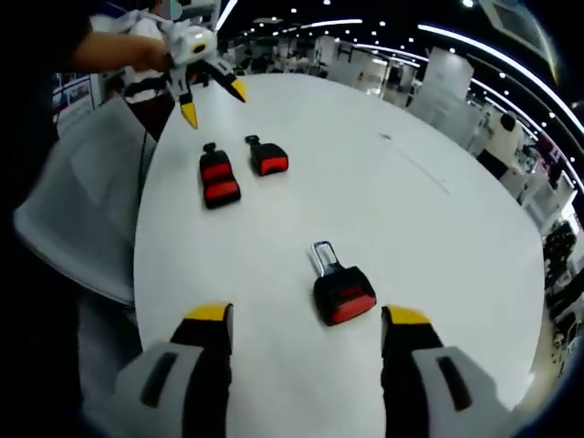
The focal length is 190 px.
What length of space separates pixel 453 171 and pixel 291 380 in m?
0.653

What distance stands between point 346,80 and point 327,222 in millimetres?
2169

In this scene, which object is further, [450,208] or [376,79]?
[376,79]

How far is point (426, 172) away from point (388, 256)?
0.314m

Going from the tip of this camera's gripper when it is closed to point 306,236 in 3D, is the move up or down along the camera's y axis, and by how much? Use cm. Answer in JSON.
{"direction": "up", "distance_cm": 4.6}

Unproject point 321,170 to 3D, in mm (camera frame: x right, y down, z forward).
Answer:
(41, -93, 325)

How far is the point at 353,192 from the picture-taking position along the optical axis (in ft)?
0.959

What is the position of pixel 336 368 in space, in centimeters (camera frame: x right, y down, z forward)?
(3.4, 13.1, 13.7)

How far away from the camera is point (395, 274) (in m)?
0.205

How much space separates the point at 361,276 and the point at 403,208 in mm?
175

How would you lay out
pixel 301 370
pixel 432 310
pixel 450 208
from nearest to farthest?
pixel 301 370 < pixel 432 310 < pixel 450 208

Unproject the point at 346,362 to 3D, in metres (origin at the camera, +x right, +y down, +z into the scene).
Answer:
(0.044, 0.128, 0.140)

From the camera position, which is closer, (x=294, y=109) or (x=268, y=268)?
(x=268, y=268)

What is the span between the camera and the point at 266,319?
16.3 centimetres

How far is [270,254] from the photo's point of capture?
21.0 cm

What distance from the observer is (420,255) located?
8.85 inches

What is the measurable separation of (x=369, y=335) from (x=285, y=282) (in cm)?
10.2

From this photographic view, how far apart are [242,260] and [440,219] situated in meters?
0.329

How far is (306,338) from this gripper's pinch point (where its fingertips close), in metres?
0.053

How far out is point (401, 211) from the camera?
27.8 cm

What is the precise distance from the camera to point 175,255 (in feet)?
0.635

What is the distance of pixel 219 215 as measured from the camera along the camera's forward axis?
0.239 meters

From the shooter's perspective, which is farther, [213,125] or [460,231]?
[213,125]

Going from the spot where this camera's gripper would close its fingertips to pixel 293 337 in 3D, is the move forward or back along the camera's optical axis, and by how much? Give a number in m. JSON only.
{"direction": "forward", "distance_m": 0.029}

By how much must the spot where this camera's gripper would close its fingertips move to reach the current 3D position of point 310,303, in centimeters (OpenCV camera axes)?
(0.8, 1.7, 5.3)

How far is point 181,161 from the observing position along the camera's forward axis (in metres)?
0.319

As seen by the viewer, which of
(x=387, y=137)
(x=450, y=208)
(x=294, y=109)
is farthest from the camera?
(x=294, y=109)
